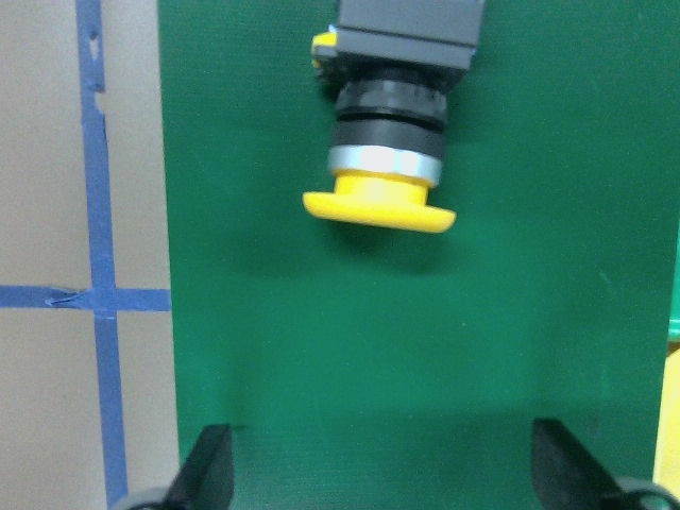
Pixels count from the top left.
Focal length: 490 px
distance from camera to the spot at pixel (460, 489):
0.156 m
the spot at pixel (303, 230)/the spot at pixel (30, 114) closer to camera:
the spot at pixel (303, 230)
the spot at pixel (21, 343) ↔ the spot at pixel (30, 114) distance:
0.101 m
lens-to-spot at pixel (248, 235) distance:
0.144 m
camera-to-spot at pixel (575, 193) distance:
0.144 m
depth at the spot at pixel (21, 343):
0.219 m
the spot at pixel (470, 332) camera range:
0.149 m
